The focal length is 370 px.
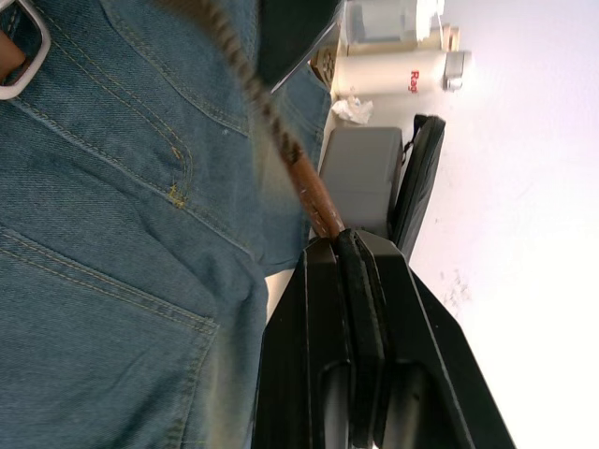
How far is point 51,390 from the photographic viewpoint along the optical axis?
19.2cm

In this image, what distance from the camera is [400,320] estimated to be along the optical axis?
0.202 feet

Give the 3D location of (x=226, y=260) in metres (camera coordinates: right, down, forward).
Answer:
(-0.064, 0.035, 0.332)

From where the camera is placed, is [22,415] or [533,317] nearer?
[22,415]

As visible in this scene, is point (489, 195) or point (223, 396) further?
point (489, 195)

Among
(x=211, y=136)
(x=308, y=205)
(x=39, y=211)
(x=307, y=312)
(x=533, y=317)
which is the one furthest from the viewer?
(x=533, y=317)

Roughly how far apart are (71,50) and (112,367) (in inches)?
7.09

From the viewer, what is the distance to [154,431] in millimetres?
256

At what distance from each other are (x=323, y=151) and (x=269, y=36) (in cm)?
52.8

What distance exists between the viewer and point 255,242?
0.387 m

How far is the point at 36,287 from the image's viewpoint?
0.582ft

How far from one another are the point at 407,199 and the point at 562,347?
31.9 centimetres

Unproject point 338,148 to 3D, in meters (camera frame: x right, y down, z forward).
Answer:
(0.065, -0.122, 0.614)

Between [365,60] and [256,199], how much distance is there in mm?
381

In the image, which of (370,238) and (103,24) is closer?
(370,238)

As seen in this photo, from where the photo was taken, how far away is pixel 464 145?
25.76 inches

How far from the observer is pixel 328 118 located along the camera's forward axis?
0.628 m

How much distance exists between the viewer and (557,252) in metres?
0.577

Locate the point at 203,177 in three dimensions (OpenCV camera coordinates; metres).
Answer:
(-0.076, -0.036, 0.296)

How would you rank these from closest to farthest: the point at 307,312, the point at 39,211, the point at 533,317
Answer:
the point at 307,312 → the point at 39,211 → the point at 533,317

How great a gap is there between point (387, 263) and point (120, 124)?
0.651ft

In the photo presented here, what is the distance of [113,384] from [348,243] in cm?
21.7

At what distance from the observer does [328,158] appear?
60.7 centimetres
